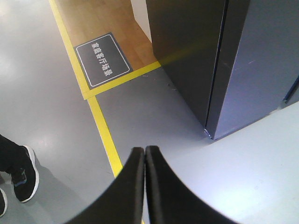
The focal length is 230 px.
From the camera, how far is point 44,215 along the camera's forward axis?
1.094 meters

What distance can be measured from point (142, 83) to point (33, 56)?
863mm

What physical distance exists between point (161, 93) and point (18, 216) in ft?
3.110

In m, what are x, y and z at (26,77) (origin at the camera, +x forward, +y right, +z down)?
(1.561, -0.783, -0.171)

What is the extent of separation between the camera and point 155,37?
4.076 feet

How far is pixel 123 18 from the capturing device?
1.695 m

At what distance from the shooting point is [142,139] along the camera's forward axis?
1191 mm

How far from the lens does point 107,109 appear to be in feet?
4.326

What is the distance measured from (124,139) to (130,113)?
15.2 cm

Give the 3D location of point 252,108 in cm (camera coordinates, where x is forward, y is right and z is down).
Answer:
(96.3, 45.7, 2.3)

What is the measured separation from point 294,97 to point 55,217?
4.111ft

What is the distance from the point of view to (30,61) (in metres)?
1.635

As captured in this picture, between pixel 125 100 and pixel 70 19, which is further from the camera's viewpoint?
pixel 70 19

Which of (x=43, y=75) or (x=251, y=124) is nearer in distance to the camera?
(x=251, y=124)

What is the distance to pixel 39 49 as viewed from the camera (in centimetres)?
168.5

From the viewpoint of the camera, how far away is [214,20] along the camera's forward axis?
2.027 feet

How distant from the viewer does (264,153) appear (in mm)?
1052

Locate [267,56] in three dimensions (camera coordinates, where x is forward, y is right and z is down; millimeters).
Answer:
(689, 373, -140)

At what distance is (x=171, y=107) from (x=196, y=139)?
8.77 inches

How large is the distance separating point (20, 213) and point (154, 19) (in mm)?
1140

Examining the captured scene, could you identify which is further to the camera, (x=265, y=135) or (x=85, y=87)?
(x=85, y=87)
